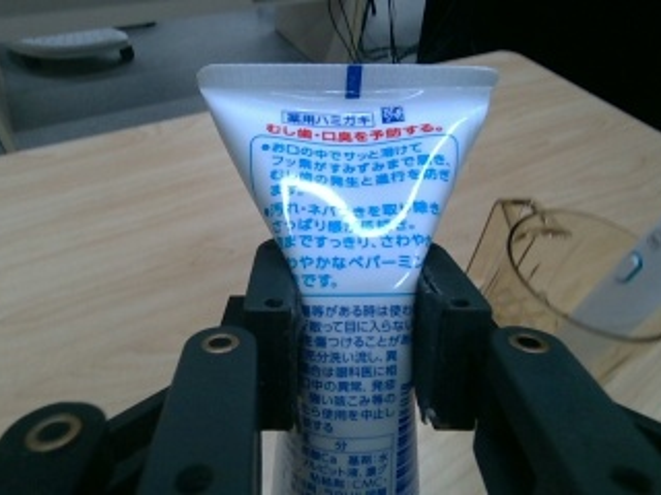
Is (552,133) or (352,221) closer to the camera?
(352,221)

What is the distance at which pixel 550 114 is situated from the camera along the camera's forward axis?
0.512 m

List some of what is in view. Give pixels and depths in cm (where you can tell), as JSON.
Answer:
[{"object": "amber see-through cup", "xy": [575, 287]}, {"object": "white toothpaste tube", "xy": [348, 176], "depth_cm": 9.0}]

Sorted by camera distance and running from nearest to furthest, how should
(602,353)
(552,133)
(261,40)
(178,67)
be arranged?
1. (602,353)
2. (552,133)
3. (178,67)
4. (261,40)

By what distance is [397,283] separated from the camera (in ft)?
0.287

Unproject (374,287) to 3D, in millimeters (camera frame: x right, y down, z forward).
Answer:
(8, 8, 87)

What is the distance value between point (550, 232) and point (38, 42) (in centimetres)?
177.4

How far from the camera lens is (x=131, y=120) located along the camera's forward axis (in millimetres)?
1366

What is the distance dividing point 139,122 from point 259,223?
121.5cm

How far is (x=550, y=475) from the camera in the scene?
0.052m

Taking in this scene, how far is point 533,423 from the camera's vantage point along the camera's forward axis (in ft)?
0.188

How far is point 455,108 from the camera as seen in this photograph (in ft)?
0.320

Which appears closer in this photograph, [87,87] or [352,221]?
[352,221]

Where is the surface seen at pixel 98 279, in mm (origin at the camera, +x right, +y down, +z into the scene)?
(-158, 22, 293)

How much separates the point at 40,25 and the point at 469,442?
4.409 feet

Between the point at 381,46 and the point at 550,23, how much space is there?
81.6cm

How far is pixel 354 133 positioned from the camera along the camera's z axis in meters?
0.092

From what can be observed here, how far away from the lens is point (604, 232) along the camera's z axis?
23.7 cm
